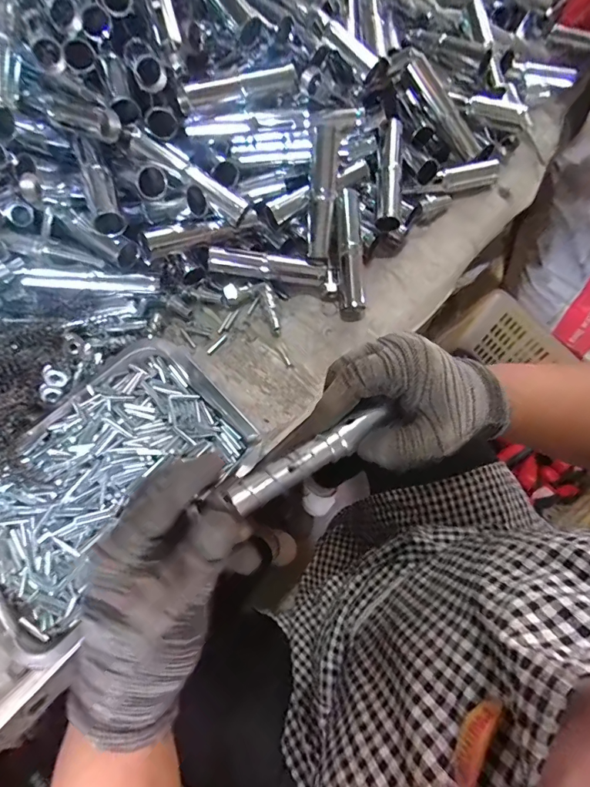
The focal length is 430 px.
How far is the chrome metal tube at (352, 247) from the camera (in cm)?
44.6
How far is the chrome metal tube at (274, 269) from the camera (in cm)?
45.3
